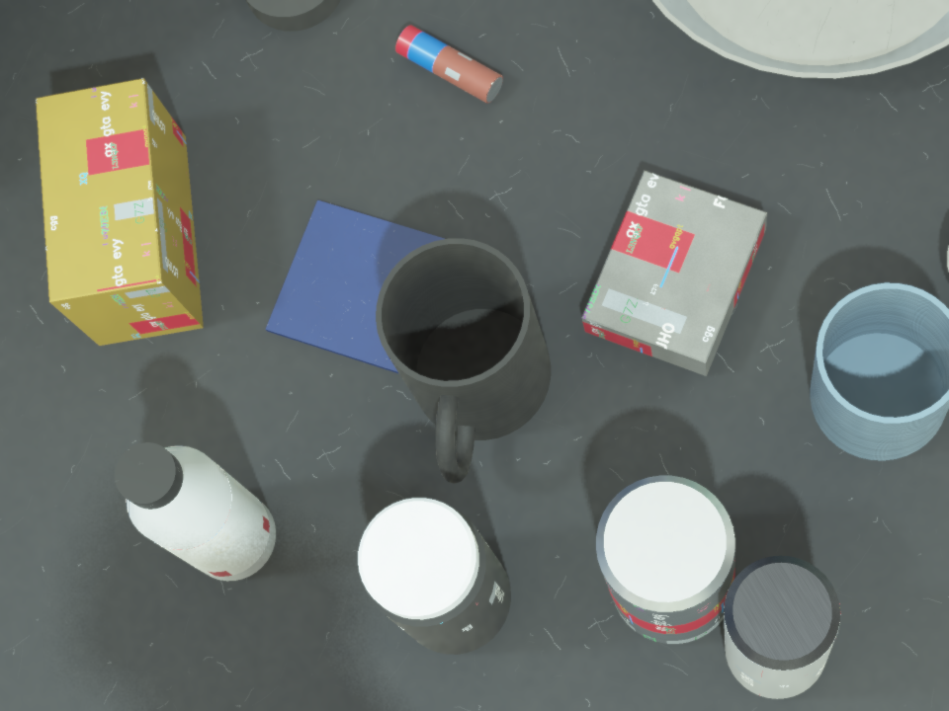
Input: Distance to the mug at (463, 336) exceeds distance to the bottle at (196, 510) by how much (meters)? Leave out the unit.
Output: 0.136
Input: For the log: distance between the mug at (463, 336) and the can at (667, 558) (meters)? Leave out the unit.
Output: 0.223
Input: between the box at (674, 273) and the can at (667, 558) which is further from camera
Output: box
